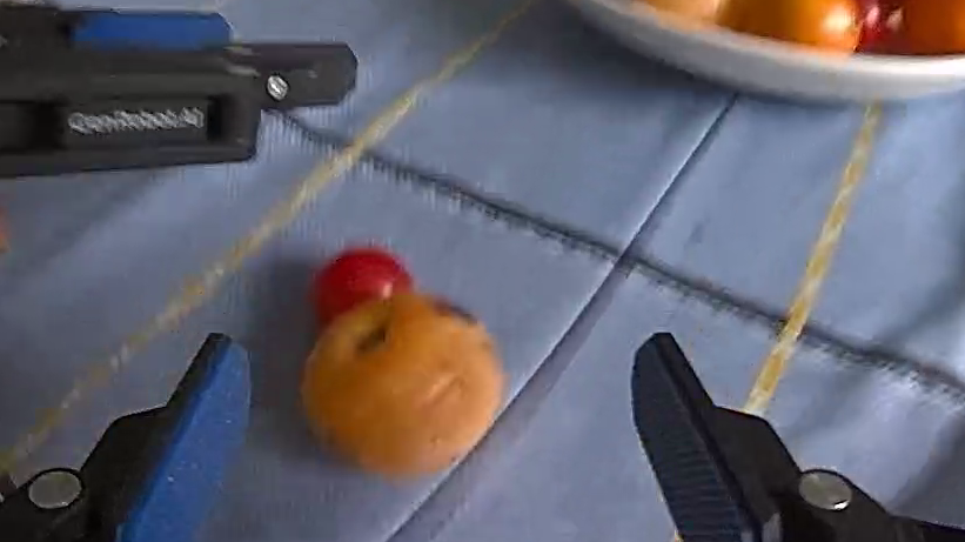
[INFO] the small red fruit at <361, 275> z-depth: 7 inches
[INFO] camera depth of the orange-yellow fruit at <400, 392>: 6 inches
